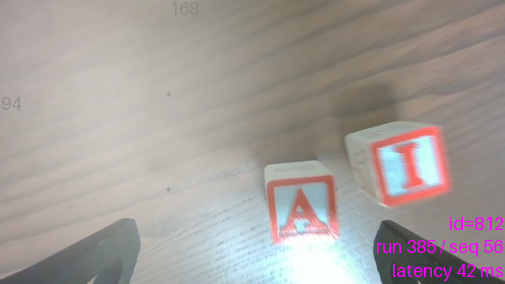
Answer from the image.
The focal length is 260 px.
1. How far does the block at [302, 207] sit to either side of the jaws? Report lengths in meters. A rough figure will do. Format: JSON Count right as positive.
{"right_m": 0.02}
